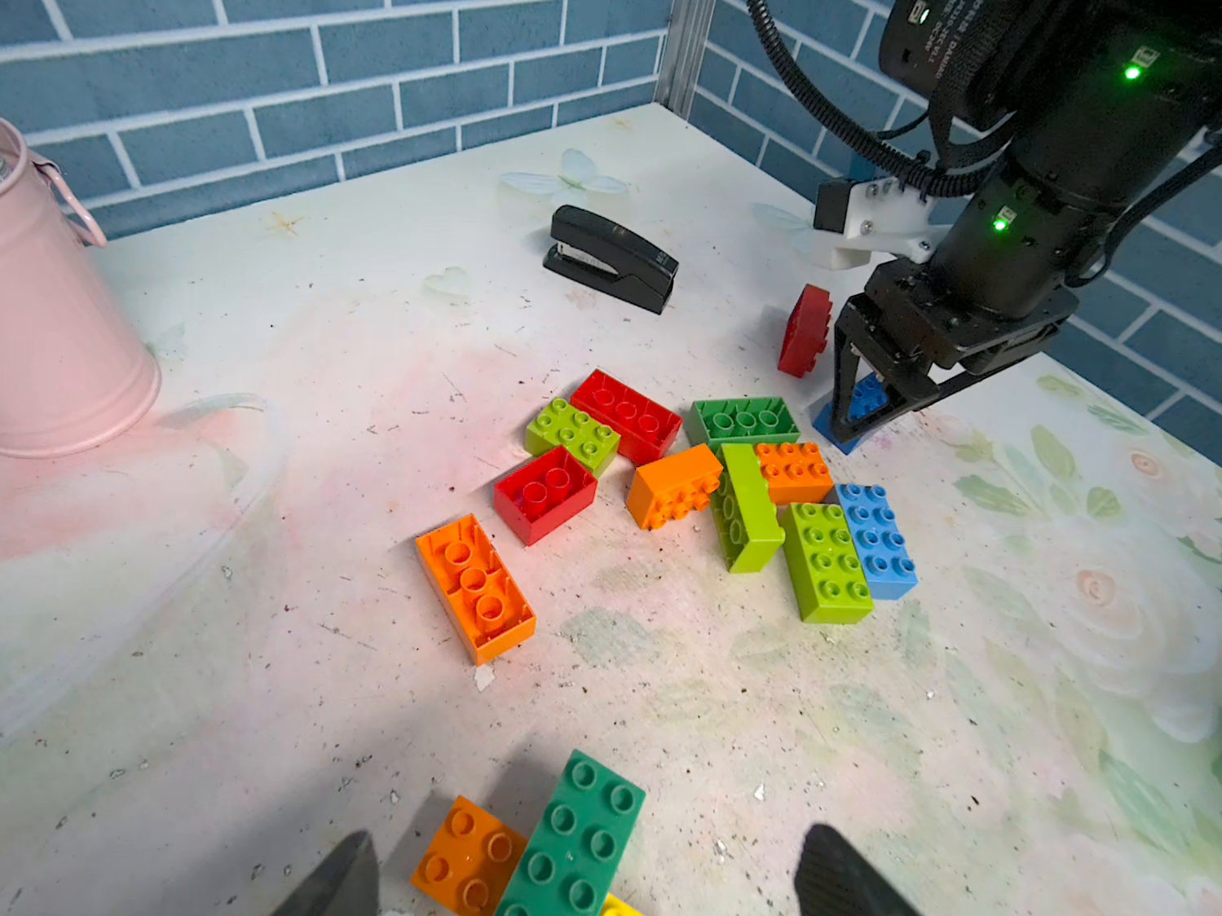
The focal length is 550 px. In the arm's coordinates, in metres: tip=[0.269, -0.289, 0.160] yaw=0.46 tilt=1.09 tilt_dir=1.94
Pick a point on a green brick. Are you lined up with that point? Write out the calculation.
Green brick: at (569, 863)
Where the gripper would land if it went straight down: (534, 885)
Gap right in the image: about 0.012 m
Gap up in the image: about 0.006 m
Image right, in the arm's axes = (cos(yaw), sin(yaw)) = (cos(0.46), sin(0.46)) = (0.896, 0.444)
Image up, in the arm's axes = (-sin(yaw), cos(yaw)) = (-0.444, 0.896)
Move = gap right * image right + gap up * image up = 0.012 * (0.896, 0.444) + 0.006 * (-0.444, 0.896) = (0.008, 0.011) m
New position = tip + move = (0.269, -0.289) + (0.008, 0.011) = (0.277, -0.278) m
Distance to move = sqrt(0.008^2 + 0.011^2) = 0.014 m
Lined up (within 0.02 m)? 0.014 < 0.02, so yes
